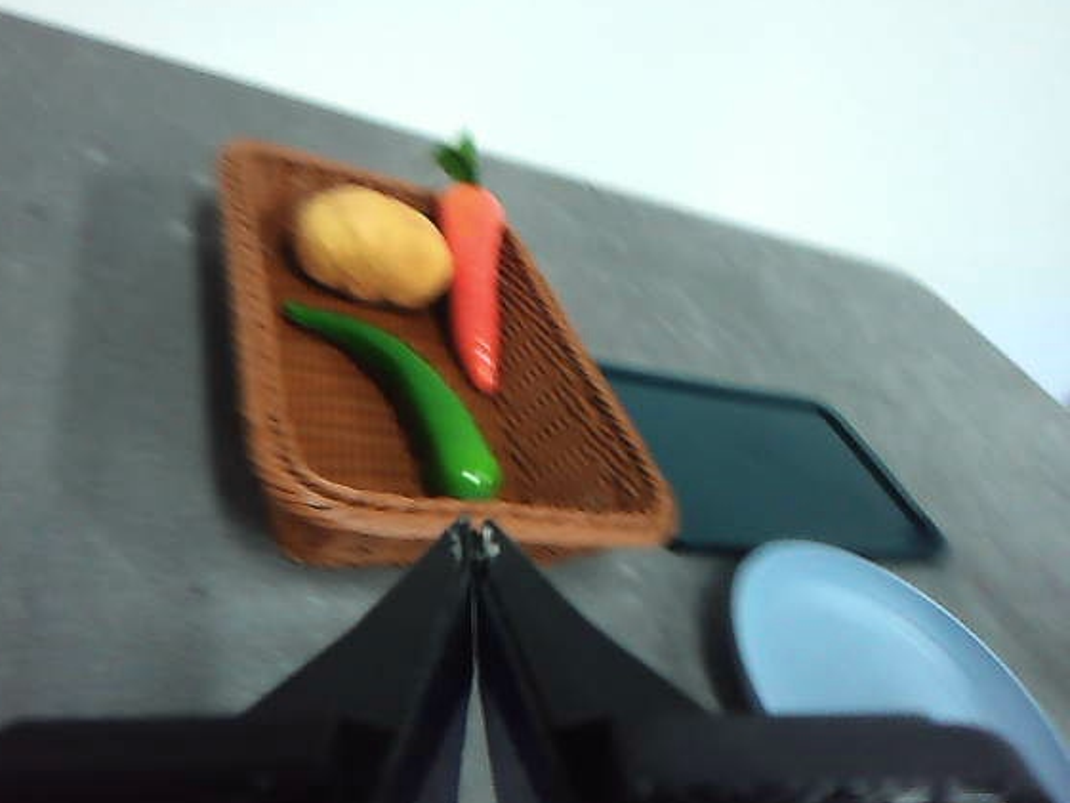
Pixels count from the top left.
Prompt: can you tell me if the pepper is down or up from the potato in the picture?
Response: Down.

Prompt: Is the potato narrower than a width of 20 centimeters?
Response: Yes.

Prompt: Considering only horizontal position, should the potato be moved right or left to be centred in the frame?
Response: Right.

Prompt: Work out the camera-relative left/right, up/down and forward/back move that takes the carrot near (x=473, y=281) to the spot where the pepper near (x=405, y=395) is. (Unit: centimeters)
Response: Left 3.4 centimeters; down 6.5 centimeters; back 8.3 centimeters.

